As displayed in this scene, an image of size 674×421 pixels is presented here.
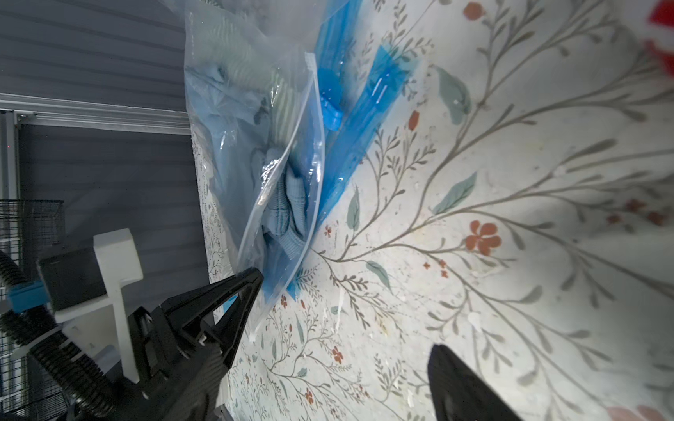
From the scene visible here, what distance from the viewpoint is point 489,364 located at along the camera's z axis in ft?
0.422

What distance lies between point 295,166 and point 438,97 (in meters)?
0.128

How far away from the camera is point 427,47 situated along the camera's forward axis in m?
0.140

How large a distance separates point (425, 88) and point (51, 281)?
229 millimetres

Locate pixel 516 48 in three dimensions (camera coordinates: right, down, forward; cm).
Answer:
(7.3, -6.1, 11.0)

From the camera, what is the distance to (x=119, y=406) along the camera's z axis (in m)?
0.166

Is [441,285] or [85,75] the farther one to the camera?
[85,75]

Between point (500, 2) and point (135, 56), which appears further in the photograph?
point (135, 56)

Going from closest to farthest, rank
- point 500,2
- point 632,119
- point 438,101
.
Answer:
point 632,119 < point 500,2 < point 438,101

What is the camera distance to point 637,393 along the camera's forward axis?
0.299 feet

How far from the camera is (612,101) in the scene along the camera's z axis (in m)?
0.090

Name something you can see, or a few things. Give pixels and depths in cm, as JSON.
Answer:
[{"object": "blue clip", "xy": [331, 114], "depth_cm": 18.7}]

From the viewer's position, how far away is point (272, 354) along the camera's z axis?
35.2 centimetres

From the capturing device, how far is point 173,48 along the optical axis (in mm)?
523

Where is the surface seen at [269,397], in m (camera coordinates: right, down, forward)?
(-0.099, 0.252, 0.375)

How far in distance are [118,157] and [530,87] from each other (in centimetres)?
86.3

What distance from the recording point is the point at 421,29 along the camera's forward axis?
14.2cm

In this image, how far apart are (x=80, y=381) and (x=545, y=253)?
26.9cm
